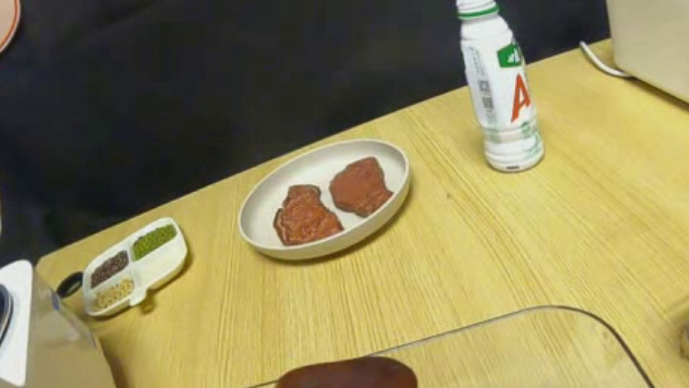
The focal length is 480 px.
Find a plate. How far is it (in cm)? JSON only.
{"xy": [306, 170], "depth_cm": 62.0}
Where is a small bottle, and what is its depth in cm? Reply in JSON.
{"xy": [492, 54], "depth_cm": 38.6}
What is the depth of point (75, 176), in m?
0.766
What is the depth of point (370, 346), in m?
0.359
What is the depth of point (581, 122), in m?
0.482
